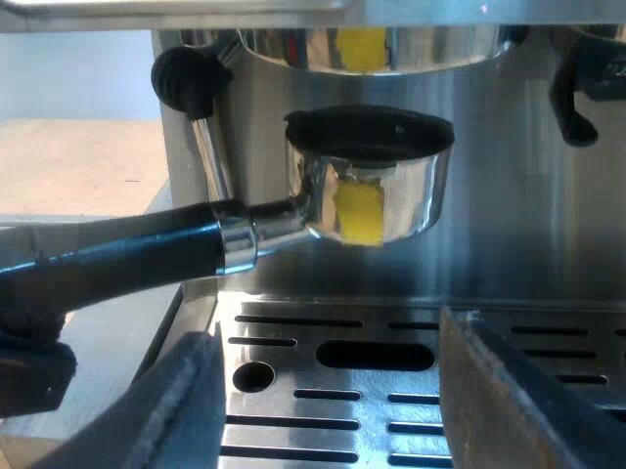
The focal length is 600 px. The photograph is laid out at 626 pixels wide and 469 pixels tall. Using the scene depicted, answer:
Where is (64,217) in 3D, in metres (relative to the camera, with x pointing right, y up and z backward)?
(-0.218, 0.023, -0.510)

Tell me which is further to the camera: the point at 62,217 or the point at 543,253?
the point at 62,217

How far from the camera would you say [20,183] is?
57.3cm

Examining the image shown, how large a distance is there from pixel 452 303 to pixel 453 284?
0.010 meters

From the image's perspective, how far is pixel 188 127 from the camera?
0.911 feet

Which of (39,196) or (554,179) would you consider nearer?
(554,179)

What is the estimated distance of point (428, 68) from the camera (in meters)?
0.162

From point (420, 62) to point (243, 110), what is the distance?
12.7cm

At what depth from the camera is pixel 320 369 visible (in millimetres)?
279

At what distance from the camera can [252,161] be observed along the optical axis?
0.283 m

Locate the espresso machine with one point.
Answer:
[528,225]

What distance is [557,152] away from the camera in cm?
27.2

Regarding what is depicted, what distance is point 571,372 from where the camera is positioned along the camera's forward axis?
274mm

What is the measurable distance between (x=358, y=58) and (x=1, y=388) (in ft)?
0.465

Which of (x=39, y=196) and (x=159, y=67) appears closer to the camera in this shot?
(x=159, y=67)

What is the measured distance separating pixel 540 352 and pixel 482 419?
207 mm

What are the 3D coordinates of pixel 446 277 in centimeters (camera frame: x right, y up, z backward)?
(6.5, -1.7, -31.0)

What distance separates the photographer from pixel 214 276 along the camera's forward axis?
0.218 metres
